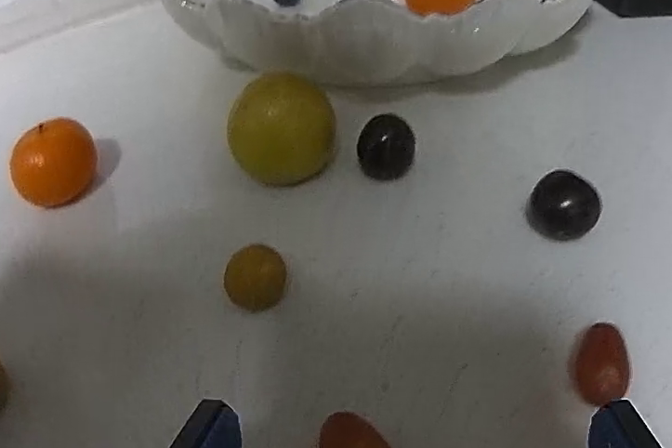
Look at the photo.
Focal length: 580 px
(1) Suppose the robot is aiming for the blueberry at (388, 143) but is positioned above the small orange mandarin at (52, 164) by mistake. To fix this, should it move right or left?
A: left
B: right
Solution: B: right
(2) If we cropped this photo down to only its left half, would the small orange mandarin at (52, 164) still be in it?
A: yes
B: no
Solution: A: yes
